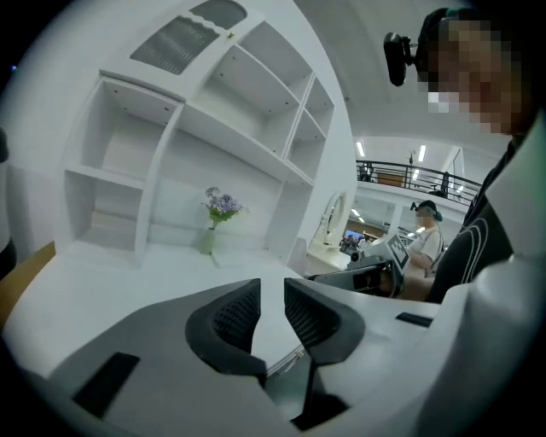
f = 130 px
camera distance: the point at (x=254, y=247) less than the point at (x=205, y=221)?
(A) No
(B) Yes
A
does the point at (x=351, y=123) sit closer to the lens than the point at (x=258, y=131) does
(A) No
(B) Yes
A
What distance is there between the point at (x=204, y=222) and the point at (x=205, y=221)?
0.6 centimetres.
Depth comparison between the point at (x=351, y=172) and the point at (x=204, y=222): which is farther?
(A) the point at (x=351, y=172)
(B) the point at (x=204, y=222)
A
